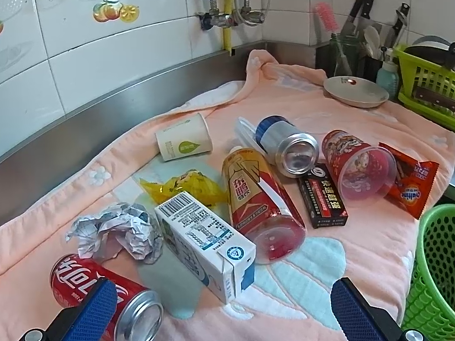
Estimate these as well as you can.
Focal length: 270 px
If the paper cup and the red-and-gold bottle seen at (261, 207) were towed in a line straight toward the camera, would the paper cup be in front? no
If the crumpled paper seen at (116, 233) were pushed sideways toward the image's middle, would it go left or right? right
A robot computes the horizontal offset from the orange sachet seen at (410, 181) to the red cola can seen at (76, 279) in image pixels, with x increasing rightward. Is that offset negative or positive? negative
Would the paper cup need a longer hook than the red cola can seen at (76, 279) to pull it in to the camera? yes
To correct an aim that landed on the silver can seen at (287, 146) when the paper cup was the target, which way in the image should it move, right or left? left
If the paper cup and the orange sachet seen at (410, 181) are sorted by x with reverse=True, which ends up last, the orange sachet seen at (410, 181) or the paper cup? the paper cup
